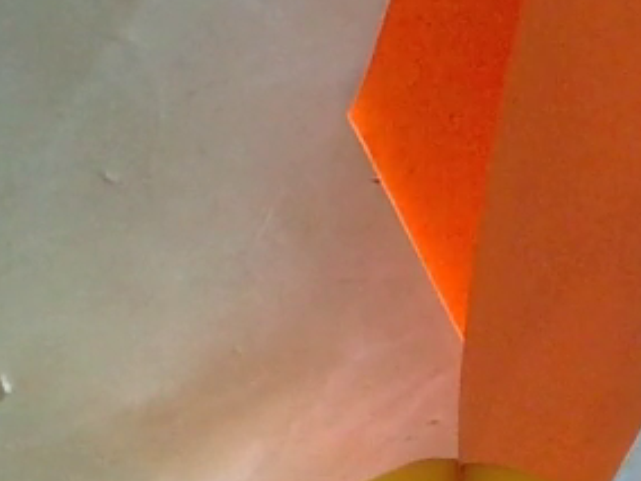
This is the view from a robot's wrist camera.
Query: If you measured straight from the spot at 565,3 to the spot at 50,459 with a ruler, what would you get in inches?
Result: 2.7 inches
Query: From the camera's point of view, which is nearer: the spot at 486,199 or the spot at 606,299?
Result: the spot at 486,199
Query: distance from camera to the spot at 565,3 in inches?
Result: 3.6 inches
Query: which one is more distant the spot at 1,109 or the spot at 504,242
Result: the spot at 504,242
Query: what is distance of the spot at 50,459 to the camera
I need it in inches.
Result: 3.5 inches
